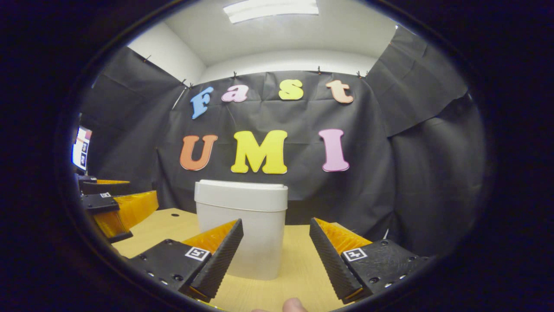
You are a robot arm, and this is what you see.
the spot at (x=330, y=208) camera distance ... 740 mm
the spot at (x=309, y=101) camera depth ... 897 mm
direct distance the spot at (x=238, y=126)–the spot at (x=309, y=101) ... 542 mm
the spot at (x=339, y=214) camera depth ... 726 mm
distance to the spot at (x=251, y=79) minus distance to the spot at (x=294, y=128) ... 146 mm
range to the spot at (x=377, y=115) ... 732 mm
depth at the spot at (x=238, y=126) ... 885 mm
